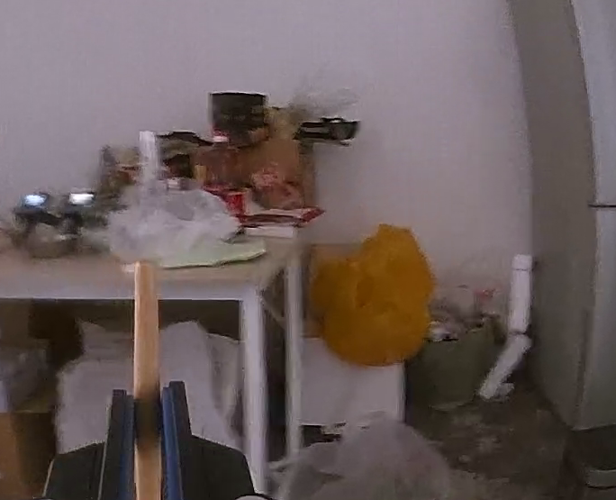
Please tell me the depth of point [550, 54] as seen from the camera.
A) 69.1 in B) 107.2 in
A)
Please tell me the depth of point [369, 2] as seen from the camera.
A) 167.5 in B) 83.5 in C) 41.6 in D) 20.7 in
B)
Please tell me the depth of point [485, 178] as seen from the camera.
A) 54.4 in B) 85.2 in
B)
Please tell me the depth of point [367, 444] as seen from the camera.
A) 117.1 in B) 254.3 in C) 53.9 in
C)
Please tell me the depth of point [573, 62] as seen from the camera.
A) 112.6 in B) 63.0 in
B)
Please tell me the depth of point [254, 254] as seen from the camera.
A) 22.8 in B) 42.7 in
B)
